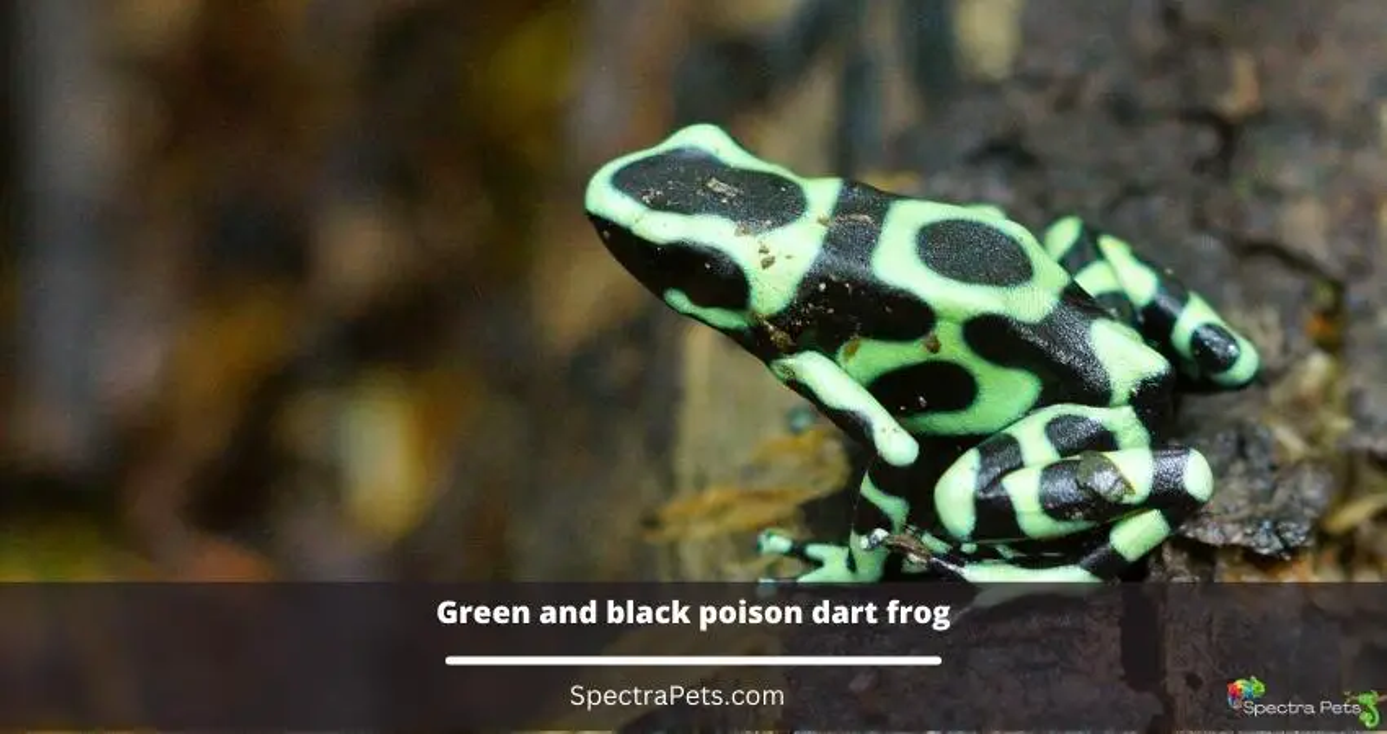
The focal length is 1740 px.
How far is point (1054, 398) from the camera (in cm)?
9.7
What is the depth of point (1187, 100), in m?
0.12
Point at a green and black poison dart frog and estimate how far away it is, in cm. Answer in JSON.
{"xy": [939, 359], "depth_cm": 9.6}
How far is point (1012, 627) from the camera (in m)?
0.10
